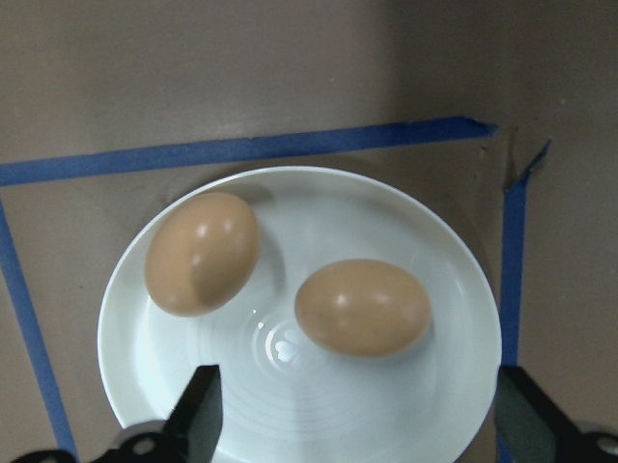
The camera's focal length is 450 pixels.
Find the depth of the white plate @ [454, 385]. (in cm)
21.7 centimeters

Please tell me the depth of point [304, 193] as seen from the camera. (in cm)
18.8 centimeters

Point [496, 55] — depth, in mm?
181 millimeters

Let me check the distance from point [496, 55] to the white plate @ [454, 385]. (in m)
0.151 meters

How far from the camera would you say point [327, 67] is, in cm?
18.4 centimeters

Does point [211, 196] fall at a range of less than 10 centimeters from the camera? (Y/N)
N

